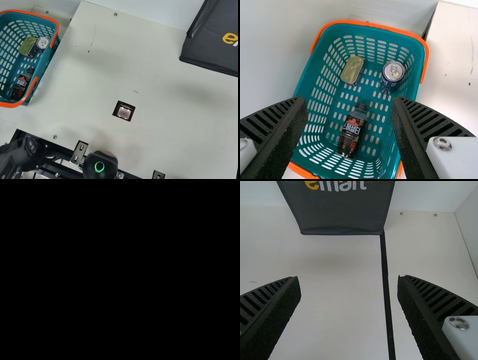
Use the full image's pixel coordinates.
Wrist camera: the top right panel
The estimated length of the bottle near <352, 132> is 15.9 centimetres.
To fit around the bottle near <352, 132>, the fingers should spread 6.3 centimetres.
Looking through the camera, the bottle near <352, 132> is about 41.8 centimetres away.
